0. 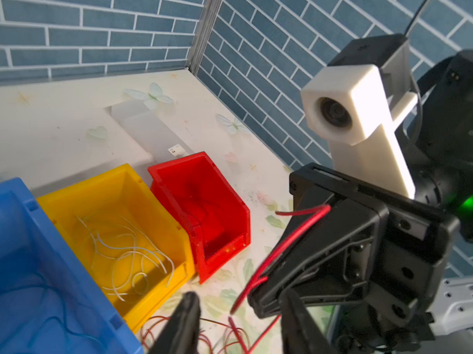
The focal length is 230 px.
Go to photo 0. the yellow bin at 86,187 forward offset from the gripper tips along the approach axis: 190 millimeters.
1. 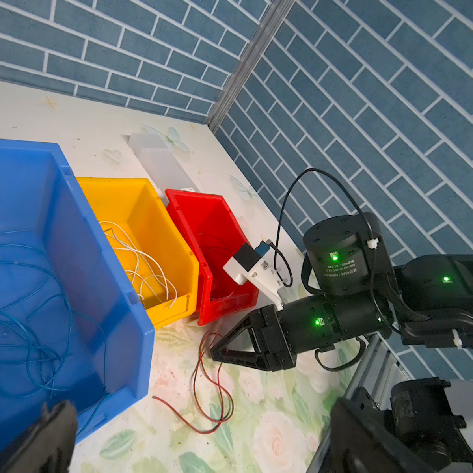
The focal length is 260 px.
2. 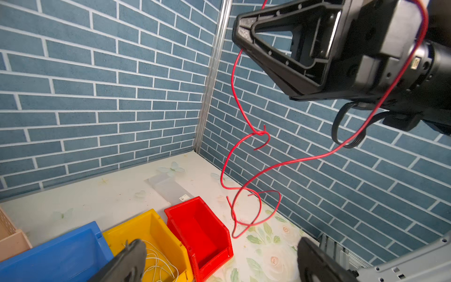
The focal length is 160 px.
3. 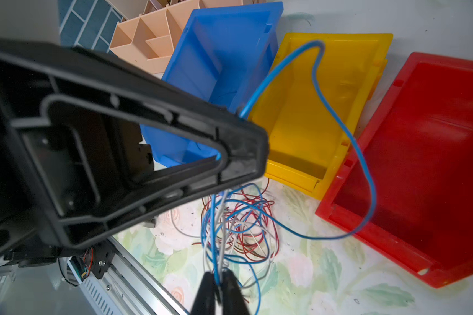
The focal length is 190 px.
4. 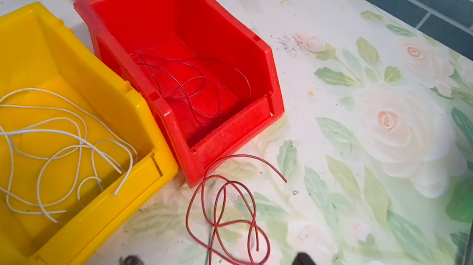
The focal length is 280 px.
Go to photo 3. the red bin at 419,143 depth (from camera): 230 millimeters.
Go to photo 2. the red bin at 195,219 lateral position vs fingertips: 79 millimeters left.
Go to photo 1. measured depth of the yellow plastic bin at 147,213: 368 millimeters.
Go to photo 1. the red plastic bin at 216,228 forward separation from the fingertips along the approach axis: 355 millimeters.
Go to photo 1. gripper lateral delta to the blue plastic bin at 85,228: 104 millimeters left.
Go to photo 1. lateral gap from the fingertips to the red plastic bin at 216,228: 26 millimeters right.
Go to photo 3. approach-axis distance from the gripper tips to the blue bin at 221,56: 348 millimeters.
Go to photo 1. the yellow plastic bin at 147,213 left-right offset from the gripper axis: 76 millimeters left.
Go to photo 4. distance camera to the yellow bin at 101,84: 221 millimeters.
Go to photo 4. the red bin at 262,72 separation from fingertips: 189 millimeters.
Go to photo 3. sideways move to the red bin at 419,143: 252 millimeters right.
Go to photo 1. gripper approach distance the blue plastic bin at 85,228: 159 millimeters.
